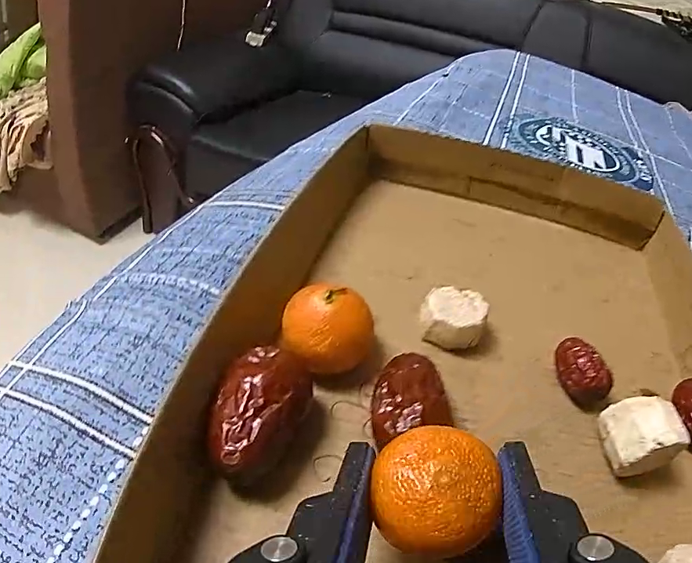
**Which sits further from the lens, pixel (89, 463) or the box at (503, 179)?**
box at (503, 179)

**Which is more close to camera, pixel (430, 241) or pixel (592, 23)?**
pixel (430, 241)

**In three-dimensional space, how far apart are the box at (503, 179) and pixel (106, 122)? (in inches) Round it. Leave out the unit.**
53

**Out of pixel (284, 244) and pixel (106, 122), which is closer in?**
pixel (284, 244)

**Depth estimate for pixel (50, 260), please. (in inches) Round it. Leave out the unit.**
56

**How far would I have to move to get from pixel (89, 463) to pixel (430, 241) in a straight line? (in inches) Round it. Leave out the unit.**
8

